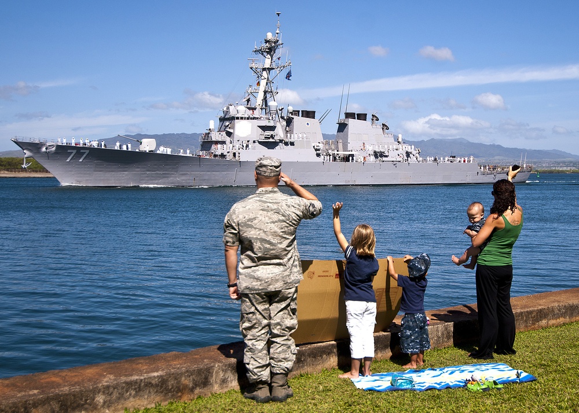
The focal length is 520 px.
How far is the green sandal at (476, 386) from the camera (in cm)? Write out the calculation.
Edges: (466, 386), (489, 386)
Actual span ≈ 16.3 cm
Apparent span = 489 - 466 = 23 px
Depth = focal length · actual span / apparent span = 520 · 16.3 / 23 = 368.5 cm
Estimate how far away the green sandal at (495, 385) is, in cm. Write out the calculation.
Edges: (484, 383), (503, 386)
Actual span ≈ 13.2 cm
Apparent span = √((503 - 484)² + (386 - 383)²) = 19 px
Depth = focal length · actual span / apparent span = 520 · 13.2 / 19 = 361.3 cm
